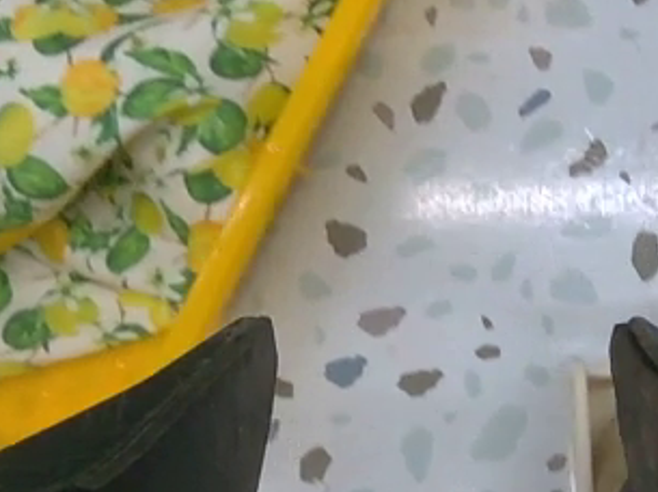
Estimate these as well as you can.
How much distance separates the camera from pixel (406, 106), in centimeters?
37 centimeters
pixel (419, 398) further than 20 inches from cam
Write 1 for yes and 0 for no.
0
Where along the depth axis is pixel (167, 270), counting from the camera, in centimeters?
35 centimeters
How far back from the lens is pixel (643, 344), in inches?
5 inches
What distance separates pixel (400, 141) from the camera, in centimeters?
37 centimeters
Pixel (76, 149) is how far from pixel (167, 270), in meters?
0.06 meters
